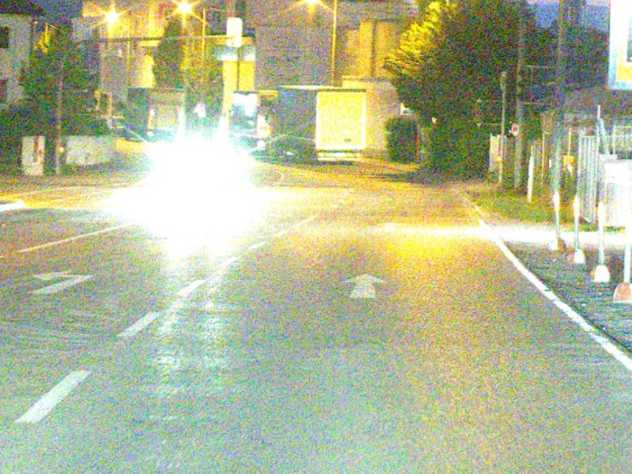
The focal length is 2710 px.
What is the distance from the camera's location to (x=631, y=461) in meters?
12.8

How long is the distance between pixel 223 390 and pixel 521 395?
1757mm

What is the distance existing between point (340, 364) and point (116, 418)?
3.58 m

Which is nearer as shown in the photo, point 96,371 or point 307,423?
point 307,423

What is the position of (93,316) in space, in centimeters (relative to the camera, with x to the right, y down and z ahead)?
(-181, 64, 2205)

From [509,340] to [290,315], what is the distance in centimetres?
294

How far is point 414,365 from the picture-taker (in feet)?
57.7

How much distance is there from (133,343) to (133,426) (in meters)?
5.27

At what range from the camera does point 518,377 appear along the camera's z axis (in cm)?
1707

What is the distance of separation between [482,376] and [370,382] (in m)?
0.93

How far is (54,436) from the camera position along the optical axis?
43.3 feet

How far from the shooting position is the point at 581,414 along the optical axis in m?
14.9

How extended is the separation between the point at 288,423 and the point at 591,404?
2.10 metres

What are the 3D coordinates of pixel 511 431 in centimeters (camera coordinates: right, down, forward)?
(100, 99, 1395)

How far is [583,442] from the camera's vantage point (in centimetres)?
1361

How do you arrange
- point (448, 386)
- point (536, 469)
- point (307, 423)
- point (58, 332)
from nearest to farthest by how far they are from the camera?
point (536, 469) → point (307, 423) → point (448, 386) → point (58, 332)

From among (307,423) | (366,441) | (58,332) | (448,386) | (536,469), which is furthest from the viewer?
(58,332)

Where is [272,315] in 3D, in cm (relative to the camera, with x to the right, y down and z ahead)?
(-37, 65, 2268)

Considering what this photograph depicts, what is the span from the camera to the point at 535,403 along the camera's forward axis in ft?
50.2

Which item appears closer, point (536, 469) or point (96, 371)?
point (536, 469)

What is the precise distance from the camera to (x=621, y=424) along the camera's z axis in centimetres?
1440

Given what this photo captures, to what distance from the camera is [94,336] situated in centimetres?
2000

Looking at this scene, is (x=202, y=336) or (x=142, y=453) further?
(x=202, y=336)
